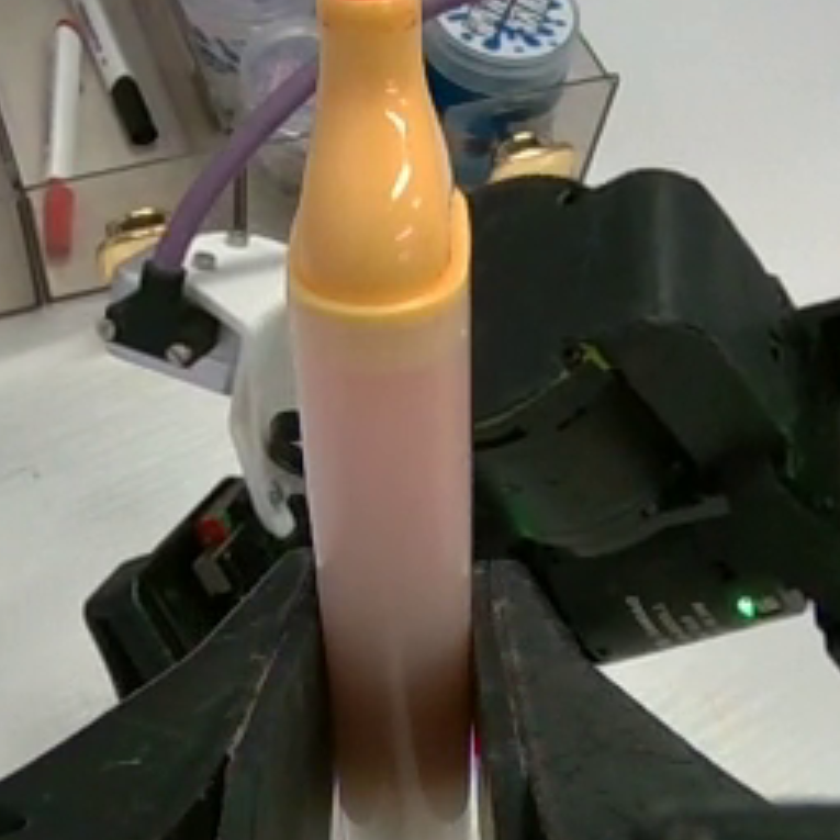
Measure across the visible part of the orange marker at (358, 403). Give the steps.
Actual size ≈ 1.4 cm
Edges: (298, 404), (470, 402)
Size in the image = sqrt((470 - 298)^2 + (404 - 402)^2) = 172 px
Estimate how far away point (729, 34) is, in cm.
64.1
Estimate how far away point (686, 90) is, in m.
0.616
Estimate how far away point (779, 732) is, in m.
0.454
